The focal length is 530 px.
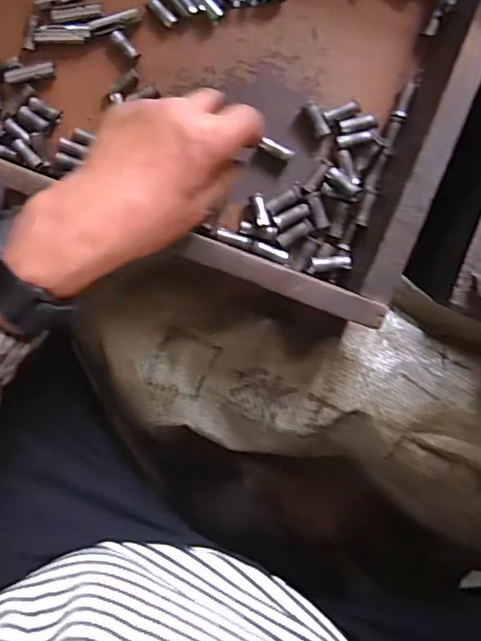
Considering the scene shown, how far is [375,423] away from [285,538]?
0.32m

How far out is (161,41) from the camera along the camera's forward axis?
34.5 cm

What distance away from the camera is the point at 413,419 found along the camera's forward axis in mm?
390

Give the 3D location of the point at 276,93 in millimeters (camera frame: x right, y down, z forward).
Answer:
(24, -165, 362)

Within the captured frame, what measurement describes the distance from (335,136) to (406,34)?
0.09 meters

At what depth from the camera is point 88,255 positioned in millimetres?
253

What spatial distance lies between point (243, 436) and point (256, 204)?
0.17 m

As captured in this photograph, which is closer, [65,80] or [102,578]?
[102,578]

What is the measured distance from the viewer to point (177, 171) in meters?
0.26

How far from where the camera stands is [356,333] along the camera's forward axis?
0.39 meters

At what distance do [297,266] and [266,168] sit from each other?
7.3 centimetres

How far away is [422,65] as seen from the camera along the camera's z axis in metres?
0.36

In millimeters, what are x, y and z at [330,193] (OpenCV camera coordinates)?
(58, -92, 369)

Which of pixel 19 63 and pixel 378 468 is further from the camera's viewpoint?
pixel 378 468

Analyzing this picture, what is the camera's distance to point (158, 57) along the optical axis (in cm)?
34.8

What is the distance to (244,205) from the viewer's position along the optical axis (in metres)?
0.38

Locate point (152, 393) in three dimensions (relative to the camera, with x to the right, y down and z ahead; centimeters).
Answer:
(-6.7, 4.7, 39.1)

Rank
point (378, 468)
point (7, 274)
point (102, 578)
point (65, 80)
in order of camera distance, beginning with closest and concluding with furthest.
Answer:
point (7, 274) < point (102, 578) < point (65, 80) < point (378, 468)

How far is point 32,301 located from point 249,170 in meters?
0.19

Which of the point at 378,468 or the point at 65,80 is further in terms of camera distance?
the point at 378,468

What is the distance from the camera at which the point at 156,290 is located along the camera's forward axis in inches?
15.44

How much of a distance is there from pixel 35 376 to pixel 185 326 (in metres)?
0.12

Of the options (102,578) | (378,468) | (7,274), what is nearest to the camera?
(7,274)
